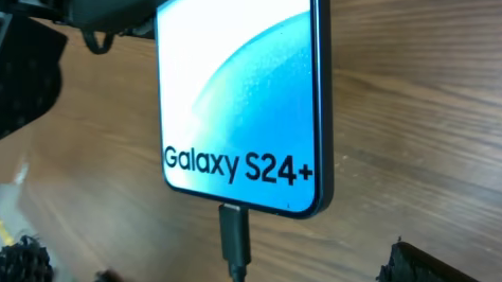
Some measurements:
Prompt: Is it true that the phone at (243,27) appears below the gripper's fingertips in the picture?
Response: no

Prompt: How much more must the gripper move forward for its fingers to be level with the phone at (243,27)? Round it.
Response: 4 centimeters

